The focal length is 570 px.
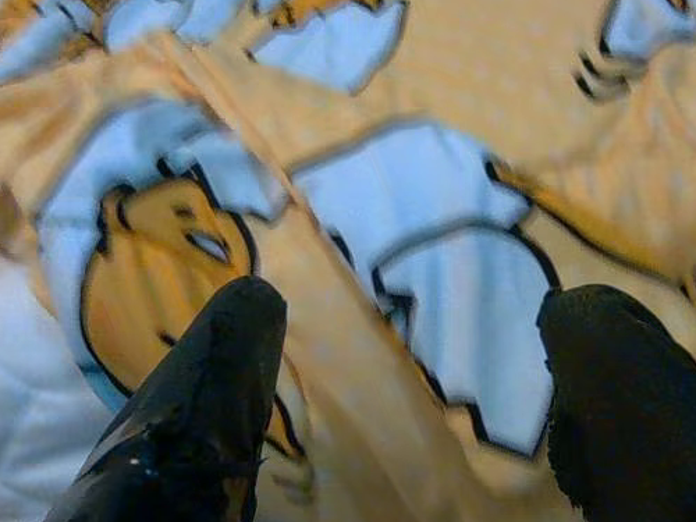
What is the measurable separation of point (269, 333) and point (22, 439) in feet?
1.224

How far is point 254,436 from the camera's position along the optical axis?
0.257 ft

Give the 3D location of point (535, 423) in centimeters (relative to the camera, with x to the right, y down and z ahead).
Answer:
(8.9, 7.8, 26.5)

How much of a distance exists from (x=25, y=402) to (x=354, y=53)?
1.106ft

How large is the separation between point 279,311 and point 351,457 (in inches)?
9.84

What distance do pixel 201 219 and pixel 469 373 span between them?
175 mm

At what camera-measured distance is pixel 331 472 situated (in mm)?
337

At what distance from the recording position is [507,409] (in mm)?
269

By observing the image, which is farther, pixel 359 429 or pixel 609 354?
pixel 359 429

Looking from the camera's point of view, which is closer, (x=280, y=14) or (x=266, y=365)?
(x=266, y=365)

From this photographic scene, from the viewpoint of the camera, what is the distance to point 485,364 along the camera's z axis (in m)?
0.275

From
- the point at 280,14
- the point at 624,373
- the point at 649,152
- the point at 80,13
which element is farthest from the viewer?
the point at 80,13

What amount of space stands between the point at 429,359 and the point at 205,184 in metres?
0.167

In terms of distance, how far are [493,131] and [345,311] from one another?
0.146m

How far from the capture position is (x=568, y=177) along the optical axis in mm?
319

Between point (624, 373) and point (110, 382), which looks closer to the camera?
point (624, 373)

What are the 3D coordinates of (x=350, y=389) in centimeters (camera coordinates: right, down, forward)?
(0.2, 7.1, 31.1)

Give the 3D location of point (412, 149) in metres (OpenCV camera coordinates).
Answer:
(0.036, -0.062, 0.313)

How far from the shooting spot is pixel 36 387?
1.227ft

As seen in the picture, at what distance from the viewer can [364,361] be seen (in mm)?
308

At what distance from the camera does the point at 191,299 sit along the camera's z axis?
324 mm

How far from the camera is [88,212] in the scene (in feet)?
1.069

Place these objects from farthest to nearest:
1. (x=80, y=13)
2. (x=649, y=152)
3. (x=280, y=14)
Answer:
(x=80, y=13)
(x=280, y=14)
(x=649, y=152)
